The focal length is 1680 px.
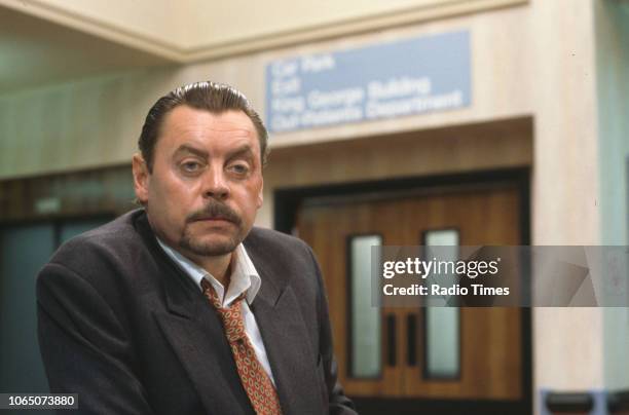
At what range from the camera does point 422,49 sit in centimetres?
838

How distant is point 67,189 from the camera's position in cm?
1134

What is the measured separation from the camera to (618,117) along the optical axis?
301 inches

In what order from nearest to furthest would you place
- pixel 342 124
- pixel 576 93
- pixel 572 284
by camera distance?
pixel 572 284
pixel 576 93
pixel 342 124

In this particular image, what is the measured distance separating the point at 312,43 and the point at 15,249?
3867mm

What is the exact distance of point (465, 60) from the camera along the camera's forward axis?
26.8 ft

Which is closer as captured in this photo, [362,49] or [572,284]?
[572,284]

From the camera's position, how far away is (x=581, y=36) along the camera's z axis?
24.5ft

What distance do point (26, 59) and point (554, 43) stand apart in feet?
11.1

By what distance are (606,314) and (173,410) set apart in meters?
5.22

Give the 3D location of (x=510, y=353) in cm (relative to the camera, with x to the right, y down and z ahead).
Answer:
(103, 77, 886)

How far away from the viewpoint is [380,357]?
957 centimetres

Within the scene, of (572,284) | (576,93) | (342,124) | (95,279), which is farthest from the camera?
(342,124)

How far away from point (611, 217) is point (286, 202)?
3.12 meters

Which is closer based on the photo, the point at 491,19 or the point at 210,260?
the point at 210,260

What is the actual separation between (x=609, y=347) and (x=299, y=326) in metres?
4.71

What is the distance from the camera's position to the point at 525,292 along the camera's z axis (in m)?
3.73

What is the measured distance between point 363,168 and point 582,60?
223cm

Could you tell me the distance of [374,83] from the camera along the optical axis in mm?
8640

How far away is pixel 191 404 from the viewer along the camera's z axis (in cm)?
230

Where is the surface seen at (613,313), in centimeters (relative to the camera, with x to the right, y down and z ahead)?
(133, 48, 751)

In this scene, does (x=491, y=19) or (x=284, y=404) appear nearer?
(x=284, y=404)

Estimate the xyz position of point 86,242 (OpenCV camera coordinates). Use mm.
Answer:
(-322, 50, 2378)
